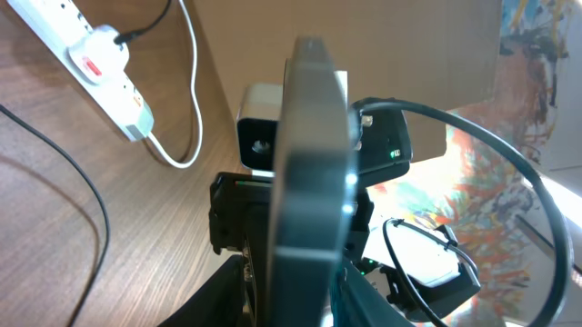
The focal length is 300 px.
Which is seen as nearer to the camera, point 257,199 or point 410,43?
point 257,199

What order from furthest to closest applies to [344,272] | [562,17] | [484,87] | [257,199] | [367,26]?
[562,17] → [484,87] → [367,26] → [257,199] → [344,272]

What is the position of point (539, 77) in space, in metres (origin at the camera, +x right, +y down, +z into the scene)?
(1.857, -0.650, 2.181)

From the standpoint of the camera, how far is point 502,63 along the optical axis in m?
2.17

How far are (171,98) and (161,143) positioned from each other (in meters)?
0.11

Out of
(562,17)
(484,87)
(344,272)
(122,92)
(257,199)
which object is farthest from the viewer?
(562,17)

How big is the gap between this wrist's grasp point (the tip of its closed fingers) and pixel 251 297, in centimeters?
5.0

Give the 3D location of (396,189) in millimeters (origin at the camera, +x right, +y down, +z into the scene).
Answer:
(969, 230, 2730)

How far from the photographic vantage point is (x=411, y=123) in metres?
0.90

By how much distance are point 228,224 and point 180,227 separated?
0.38m

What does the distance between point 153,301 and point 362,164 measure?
1.193ft

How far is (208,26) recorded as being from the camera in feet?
2.60

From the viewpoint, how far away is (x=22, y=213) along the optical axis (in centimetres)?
26.4

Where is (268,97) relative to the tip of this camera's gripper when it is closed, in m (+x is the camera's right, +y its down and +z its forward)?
(-0.009, -0.063, 0.036)

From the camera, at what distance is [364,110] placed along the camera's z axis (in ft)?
0.75

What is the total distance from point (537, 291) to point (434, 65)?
3565mm

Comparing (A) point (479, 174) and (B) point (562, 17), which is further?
(A) point (479, 174)

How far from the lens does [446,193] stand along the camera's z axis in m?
2.72

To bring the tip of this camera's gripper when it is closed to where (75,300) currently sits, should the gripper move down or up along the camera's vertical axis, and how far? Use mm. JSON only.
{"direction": "down", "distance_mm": 106}

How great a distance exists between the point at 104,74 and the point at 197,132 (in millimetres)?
326

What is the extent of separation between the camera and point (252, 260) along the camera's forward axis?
0.452 feet

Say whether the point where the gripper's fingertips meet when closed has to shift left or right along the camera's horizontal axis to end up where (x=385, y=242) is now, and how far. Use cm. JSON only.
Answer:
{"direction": "right", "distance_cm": 10.3}

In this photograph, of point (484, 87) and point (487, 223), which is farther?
point (487, 223)

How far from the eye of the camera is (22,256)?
0.26 m

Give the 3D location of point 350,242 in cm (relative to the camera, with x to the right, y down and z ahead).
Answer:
(3.9, 5.1, 19.3)

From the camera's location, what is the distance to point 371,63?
81.4cm

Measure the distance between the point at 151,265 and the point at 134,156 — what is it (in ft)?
0.53
